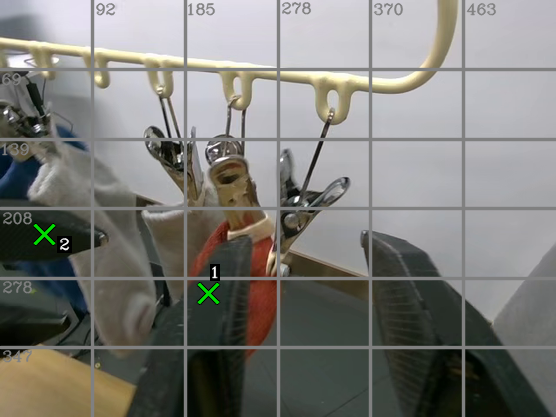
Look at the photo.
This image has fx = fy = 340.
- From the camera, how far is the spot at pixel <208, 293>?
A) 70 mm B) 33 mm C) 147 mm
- A
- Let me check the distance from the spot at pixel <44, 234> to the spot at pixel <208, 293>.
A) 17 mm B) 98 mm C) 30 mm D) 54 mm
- B
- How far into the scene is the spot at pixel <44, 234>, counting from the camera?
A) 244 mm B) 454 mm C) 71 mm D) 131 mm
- D
